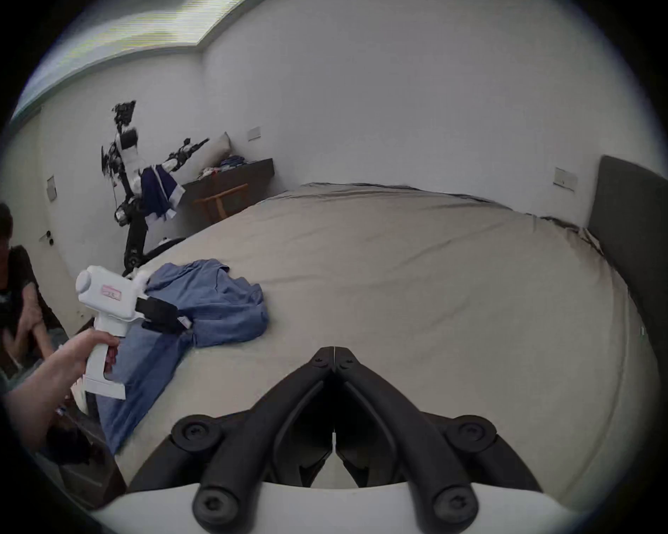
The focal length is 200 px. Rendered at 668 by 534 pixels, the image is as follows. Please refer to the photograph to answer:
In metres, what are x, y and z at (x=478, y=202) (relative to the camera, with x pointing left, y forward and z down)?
(-0.748, 0.830, -0.333)

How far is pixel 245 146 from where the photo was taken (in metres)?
1.51

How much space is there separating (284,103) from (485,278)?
62.56 inches

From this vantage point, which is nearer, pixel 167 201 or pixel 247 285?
pixel 247 285

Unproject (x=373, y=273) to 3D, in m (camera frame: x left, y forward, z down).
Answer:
(-0.086, 0.434, 0.013)

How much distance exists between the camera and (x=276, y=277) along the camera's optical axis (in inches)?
17.95

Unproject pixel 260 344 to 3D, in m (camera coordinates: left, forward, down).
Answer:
(0.120, 0.300, 0.127)

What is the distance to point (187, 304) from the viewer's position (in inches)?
15.05

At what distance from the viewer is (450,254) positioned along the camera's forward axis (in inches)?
18.43

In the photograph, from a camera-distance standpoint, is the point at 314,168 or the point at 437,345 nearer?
the point at 437,345

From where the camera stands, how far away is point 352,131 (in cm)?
104.0

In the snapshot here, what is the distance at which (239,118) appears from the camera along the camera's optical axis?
1359mm

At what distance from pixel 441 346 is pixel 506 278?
0.28m

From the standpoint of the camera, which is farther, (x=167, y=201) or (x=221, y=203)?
(x=221, y=203)

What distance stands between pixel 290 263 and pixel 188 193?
1.30 metres

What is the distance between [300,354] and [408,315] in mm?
189

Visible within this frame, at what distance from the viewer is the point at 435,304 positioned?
1.096 ft

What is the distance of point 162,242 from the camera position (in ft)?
4.25

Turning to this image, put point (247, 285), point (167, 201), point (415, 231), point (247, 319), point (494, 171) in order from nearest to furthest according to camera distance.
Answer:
point (247, 319) < point (247, 285) < point (415, 231) < point (494, 171) < point (167, 201)

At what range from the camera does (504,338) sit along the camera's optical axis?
9.47 inches

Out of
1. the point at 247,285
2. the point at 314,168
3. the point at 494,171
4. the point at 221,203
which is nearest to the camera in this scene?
the point at 247,285

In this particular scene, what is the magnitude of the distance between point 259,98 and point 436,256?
5.688 feet

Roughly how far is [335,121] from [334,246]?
3.246 ft
